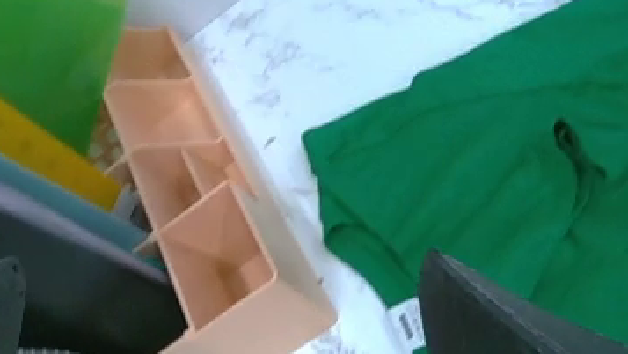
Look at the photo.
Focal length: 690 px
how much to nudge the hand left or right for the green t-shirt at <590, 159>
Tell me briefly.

Maybe 209 mm right.

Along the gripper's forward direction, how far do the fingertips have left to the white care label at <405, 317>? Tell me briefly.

About 135 mm.

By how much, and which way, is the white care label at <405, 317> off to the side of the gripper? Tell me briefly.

116 mm right or so.

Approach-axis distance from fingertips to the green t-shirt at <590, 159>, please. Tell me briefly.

180 mm forward.

